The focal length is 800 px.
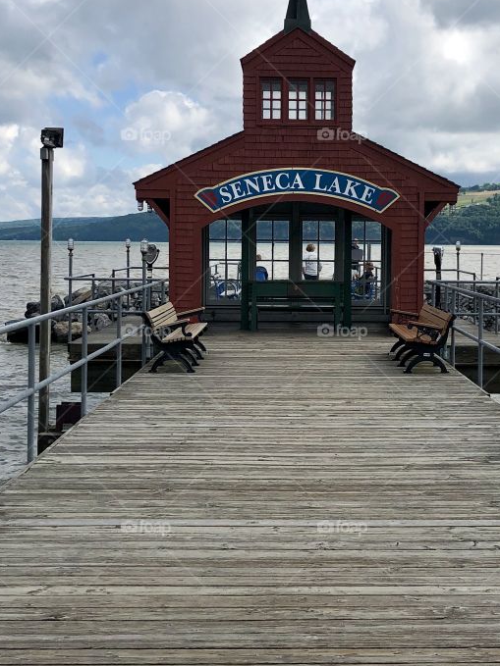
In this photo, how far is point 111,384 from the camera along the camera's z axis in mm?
16154

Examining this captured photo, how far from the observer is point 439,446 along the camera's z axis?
6912 millimetres

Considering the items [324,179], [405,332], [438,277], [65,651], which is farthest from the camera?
[438,277]

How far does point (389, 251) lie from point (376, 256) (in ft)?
1.69

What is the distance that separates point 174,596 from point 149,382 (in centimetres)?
619

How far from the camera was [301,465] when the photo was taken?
646 centimetres

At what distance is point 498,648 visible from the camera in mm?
3473

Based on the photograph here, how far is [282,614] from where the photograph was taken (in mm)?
3879

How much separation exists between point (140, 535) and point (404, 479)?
2.08 metres

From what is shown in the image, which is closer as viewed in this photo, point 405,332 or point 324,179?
point 405,332

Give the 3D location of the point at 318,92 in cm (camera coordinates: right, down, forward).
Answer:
(131, -460, 1495)

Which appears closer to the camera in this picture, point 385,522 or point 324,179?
point 385,522

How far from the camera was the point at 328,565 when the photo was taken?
4469 millimetres

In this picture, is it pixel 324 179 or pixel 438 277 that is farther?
pixel 438 277

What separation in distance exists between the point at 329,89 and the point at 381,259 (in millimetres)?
3620

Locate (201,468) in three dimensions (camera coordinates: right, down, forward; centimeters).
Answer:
(-37, 105, 644)

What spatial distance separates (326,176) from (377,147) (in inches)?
46.0

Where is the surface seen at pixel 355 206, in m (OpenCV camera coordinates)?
(1.94, -2.34, 14.54)

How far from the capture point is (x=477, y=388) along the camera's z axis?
31.0 feet

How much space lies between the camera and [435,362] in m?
10.7

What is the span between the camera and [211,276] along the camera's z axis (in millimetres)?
16237

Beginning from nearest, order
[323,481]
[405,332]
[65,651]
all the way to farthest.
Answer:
[65,651]
[323,481]
[405,332]

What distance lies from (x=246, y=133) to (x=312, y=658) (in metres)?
12.2
